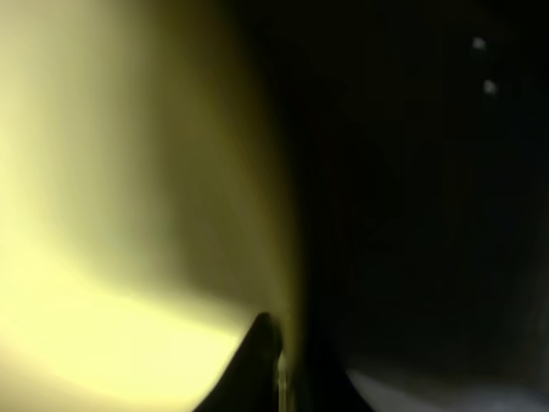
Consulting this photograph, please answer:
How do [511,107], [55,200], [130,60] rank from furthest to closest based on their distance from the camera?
[55,200], [130,60], [511,107]

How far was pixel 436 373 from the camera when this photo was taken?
0.08 m

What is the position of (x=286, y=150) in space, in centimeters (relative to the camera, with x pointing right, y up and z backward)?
(0.2, 1.1, -7.7)

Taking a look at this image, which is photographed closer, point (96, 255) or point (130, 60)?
point (130, 60)

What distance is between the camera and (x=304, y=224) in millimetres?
82

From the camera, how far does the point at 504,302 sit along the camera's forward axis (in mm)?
70

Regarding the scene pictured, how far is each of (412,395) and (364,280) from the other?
29 mm

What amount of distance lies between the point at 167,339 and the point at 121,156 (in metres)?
0.05

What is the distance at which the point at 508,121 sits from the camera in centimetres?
6.0

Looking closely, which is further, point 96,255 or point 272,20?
point 96,255

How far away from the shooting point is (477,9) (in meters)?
0.06

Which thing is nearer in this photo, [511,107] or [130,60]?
[511,107]

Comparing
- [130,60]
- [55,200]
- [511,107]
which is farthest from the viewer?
[55,200]

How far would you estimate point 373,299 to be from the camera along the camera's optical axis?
8.2 centimetres

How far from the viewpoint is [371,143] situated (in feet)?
0.23

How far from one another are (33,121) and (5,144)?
1.3 cm

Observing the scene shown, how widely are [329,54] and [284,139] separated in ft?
0.06

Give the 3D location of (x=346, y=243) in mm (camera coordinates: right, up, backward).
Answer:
(15, -8, -80)

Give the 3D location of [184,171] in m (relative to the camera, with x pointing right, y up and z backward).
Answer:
(-0.019, 0.008, -0.086)

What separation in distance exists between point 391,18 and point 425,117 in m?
0.02

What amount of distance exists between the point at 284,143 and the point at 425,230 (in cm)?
3.1

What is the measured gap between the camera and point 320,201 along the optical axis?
0.258 ft

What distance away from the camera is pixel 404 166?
6.9cm
